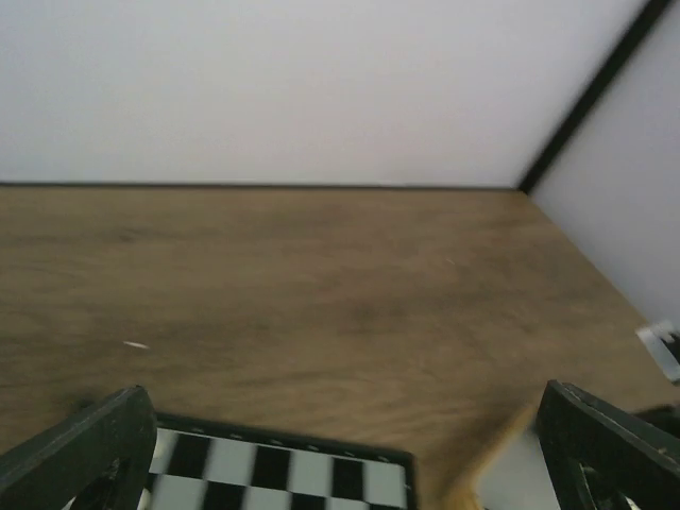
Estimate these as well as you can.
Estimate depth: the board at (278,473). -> Roughly 12.9 inches
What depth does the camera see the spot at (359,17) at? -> Roughly 20.3 inches
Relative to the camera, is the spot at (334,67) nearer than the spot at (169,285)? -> No
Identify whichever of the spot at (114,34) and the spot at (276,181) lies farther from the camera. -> The spot at (276,181)
